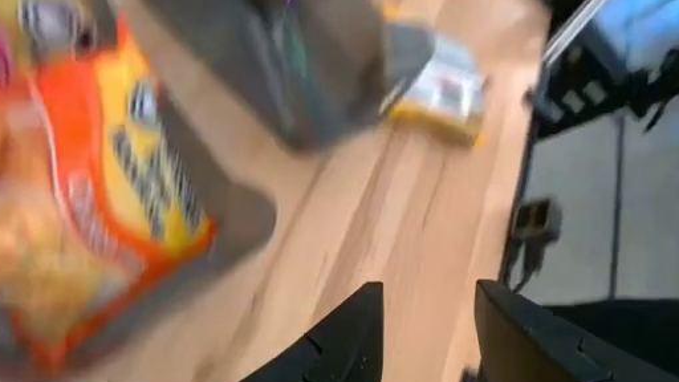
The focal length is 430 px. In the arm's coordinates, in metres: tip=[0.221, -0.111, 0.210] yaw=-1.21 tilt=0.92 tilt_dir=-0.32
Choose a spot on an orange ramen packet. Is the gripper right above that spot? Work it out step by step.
Orange ramen packet: at (78, 228)
Going straight down, the gripper lands at: (187, 332)
Offset right in the image ~ -0.069 m
Offset up in the image ~ 0.036 m
Image right, in the arm's axes = (cos(yaw), sin(yaw)) = (cos(-1.21), sin(-1.21)) = (0.353, -0.936)
Image up, in the arm's axes = (-sin(yaw), cos(yaw)) = (0.936, 0.353)
Move = offset right * image right + offset up * image up = -0.069 * (0.353, -0.936) + 0.036 * (0.936, 0.353) = (0.009, 0.077) m
Target = tip + move = (0.221, -0.111) + (0.009, 0.077) = (0.230, -0.034) m
Distance to move = sqrt(0.009**2 + 0.077**2) = 0.078 m
Lined up (within 0.02 m)? 0.078 >= 0.02, so no
